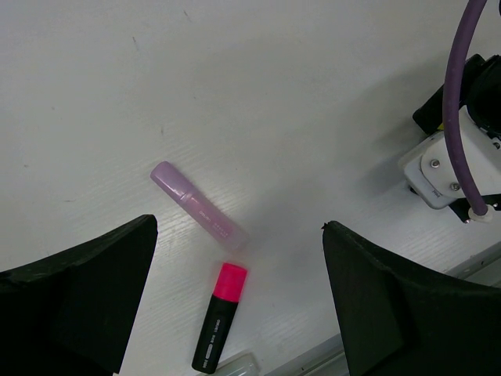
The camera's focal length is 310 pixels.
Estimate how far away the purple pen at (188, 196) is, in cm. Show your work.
True size ≈ 11.9 cm
Edge pixels: (156, 166), (242, 247)
Size in pixels = sqrt((242 - 156)^2 + (247 - 166)^2) = 118 px
Depth = focal length * true size / size in pixels = 310 * 11.9 / 118 = 31.3 cm
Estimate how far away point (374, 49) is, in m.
0.351
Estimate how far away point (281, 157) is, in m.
0.330
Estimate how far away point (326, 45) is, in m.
0.347
